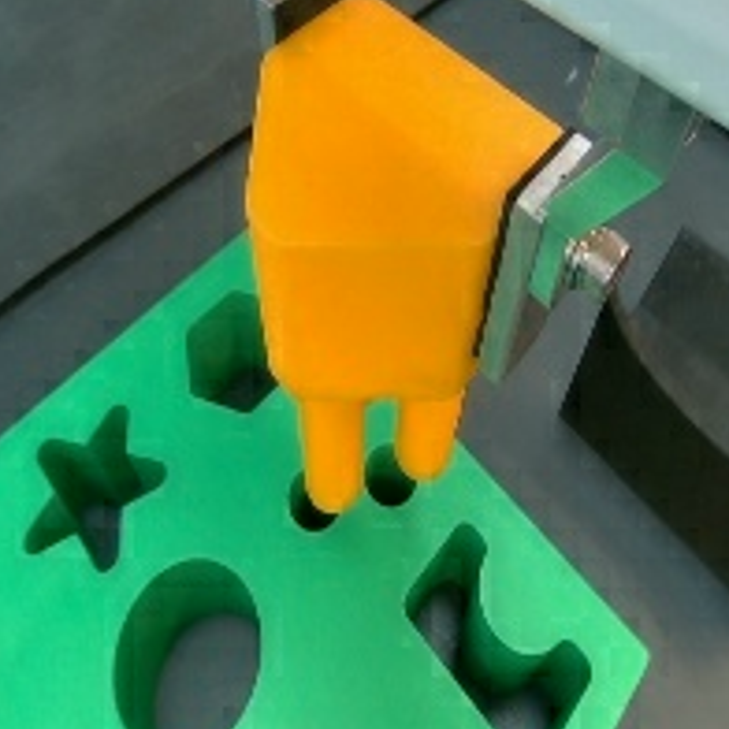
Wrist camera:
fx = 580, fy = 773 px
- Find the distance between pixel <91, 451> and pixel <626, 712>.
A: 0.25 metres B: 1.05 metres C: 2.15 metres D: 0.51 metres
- A
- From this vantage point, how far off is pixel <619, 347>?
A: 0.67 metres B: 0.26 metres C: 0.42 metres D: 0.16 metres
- B
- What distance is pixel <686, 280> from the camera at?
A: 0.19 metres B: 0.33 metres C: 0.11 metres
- B
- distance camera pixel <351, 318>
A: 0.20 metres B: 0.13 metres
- B
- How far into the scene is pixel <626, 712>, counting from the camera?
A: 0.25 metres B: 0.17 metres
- A
